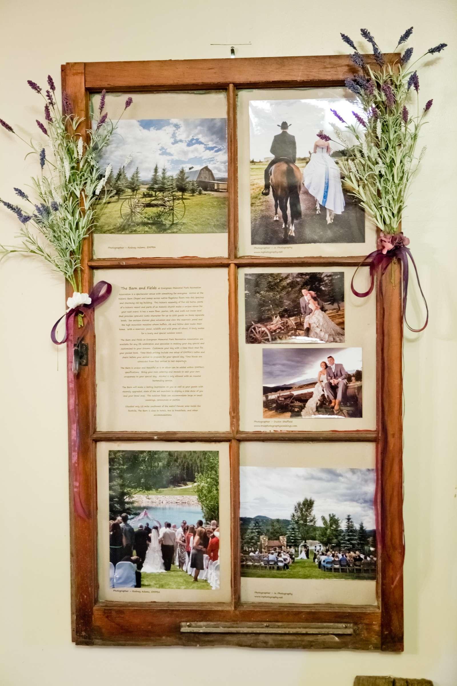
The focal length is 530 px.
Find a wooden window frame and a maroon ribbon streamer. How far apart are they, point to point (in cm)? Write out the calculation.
Wooden window frame: pixel (386, 434), depth ≈ 93.0 cm
Maroon ribbon streamer: pixel (69, 339), depth ≈ 96.7 cm
Difference in the image plane ≈ 58.7 cm
Depth difference = 96.7 - 93.0 = 3.7 cm
Straight-line distance = sqrt(difference in the image plane^2 + depth difference^2) = sqrt(58.7^2 + 3.7^2) = 58.8 cm
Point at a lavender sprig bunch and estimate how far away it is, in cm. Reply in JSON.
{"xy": [383, 132], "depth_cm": 92.2}
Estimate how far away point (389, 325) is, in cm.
93.2
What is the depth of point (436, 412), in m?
0.962
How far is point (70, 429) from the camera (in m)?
0.968
